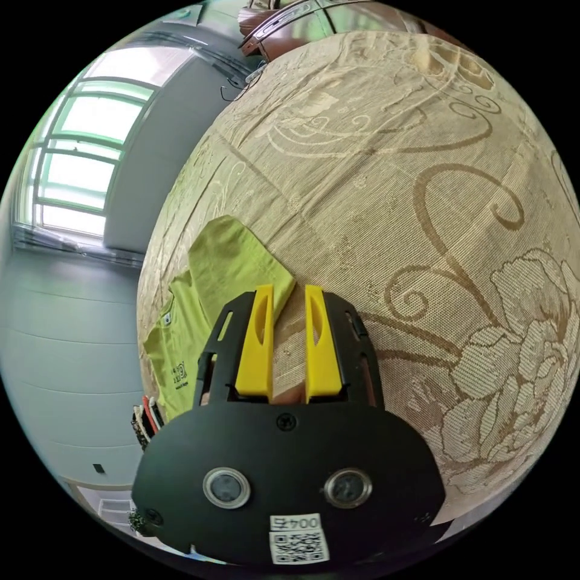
> Judging from the image, how far is the beige floral bed cover near <393, 181> from the t-shirt near <229, 266>?
25.8 centimeters
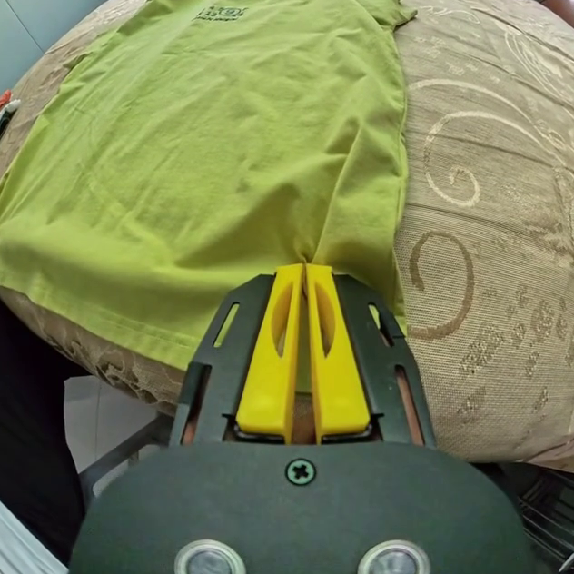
> Judging from the image, how far is pixel <163, 379> from pixel <165, 382>?
0.3 centimeters
